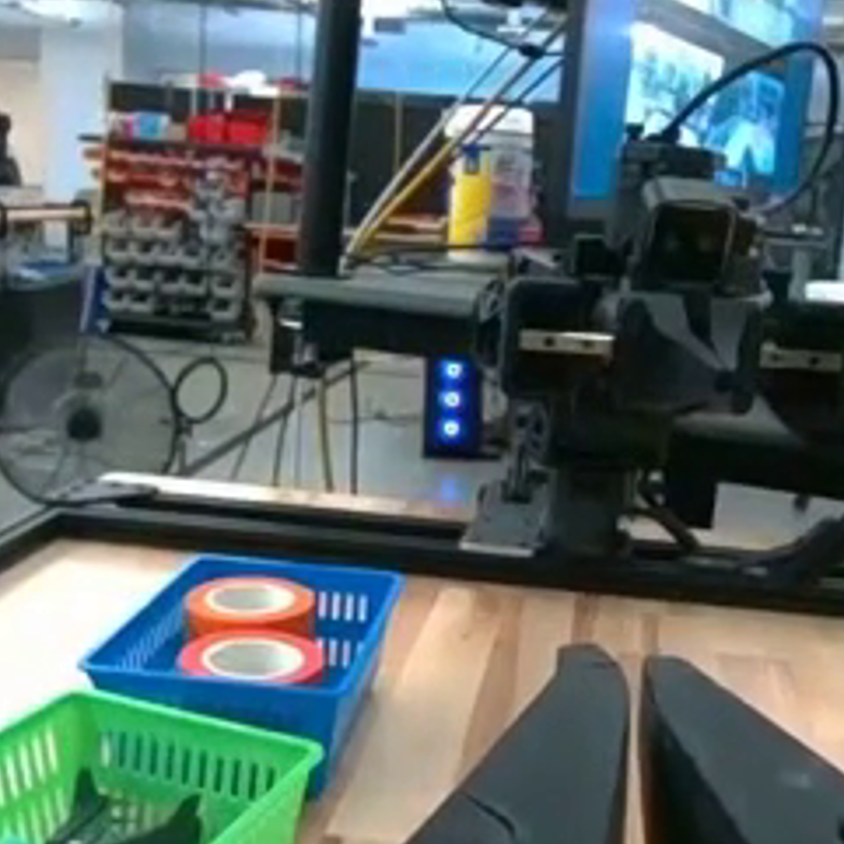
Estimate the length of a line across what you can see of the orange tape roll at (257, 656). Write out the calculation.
Actual span ≈ 6.6 cm
Edges: (180, 658), (323, 658)
Span in the image = 323 − 180 = 143 px
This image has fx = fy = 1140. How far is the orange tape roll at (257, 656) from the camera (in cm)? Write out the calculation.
Distance = focal length × actual span ÷ span in the image = 1140 × 6.6 ÷ 143 = 52.6 cm
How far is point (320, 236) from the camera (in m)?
1.154
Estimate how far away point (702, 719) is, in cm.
9.0
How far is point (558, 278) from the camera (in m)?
0.592
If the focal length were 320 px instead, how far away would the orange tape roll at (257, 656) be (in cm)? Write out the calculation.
Distance = focal length × actual span ÷ span in the image = 320 × 6.6 ÷ 143 = 14.8 cm
